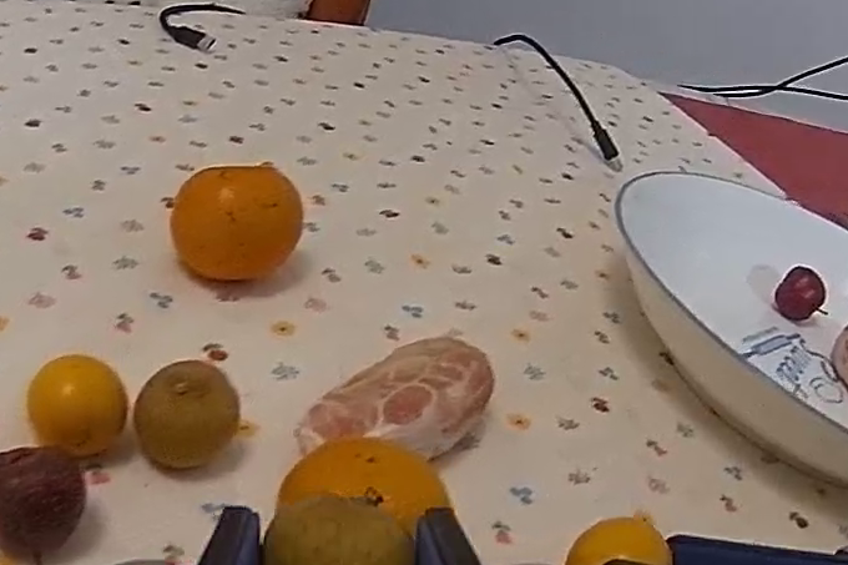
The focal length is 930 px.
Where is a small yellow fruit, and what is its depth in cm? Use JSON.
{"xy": [74, 398], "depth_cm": 21.4}
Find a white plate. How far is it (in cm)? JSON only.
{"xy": [711, 251], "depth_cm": 40.1}
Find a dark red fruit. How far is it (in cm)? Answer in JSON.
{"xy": [801, 296], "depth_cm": 38.1}
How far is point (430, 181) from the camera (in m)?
0.407
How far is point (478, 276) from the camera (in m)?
0.355
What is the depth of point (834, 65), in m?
1.002
